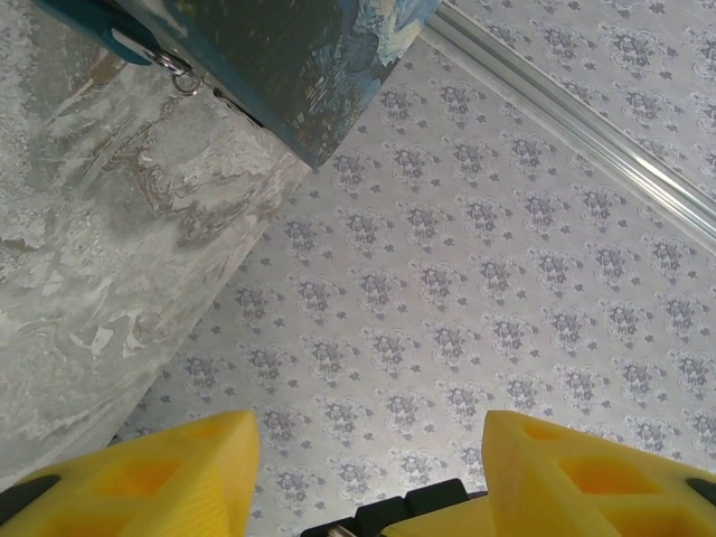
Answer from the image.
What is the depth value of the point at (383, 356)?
Somewhere near 62.4 cm.
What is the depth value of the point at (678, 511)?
Somewhere near 5.6 cm.
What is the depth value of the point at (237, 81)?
Somewhere near 8.4 cm.
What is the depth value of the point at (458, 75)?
Somewhere near 63.8 cm.
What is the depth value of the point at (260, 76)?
Somewhere near 9.0 cm.
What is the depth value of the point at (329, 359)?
Somewhere near 61.9 cm.
